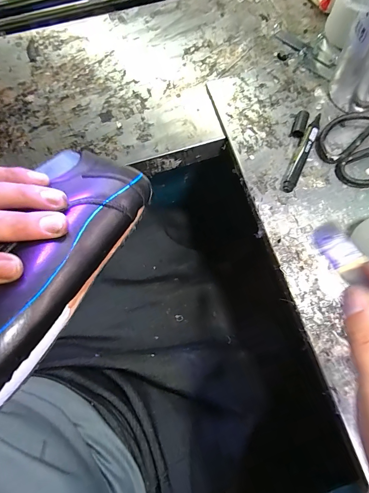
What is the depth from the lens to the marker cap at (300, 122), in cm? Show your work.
Edge pixels: (304, 110), (295, 138)
Actual span across the view ≈ 4.1 cm
Span in the image = √((304 - 295)² + (138 - 110)²) = 29 px
Focal length ≈ 290 px
Depth = focal length × actual span / span in the image = 290 × 4.1 / 29 = 41.0 cm
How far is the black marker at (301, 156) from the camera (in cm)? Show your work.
Edge pixels: (308, 113), (283, 191)
Actual span across the view ≈ 11.0 cm
Span in the image = √((308 - 283)² + (191 - 113)²) = 82 px
Depth = focal length × actual span / span in the image = 290 × 11.0 / 82 = 38.9 cm
